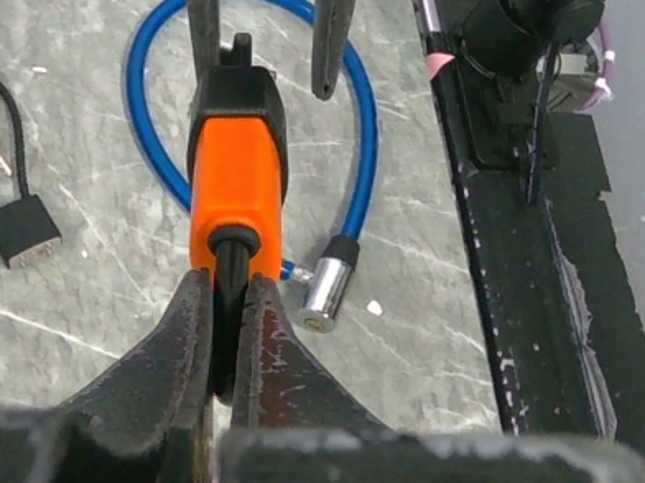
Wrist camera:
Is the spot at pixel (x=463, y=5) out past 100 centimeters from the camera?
Nope.
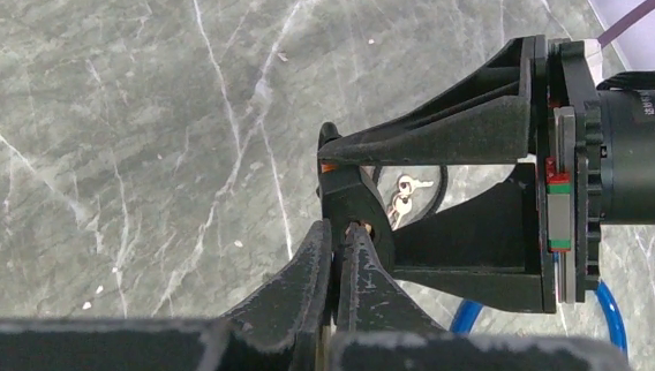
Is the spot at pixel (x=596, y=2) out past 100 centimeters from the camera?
Nope.
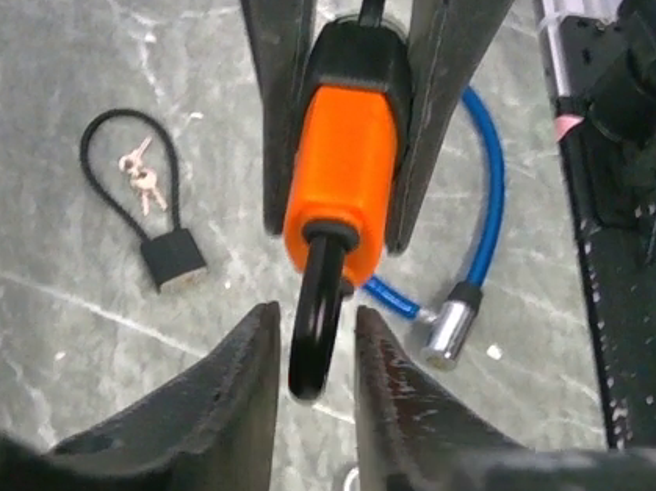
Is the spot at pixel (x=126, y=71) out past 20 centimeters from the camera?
Yep.
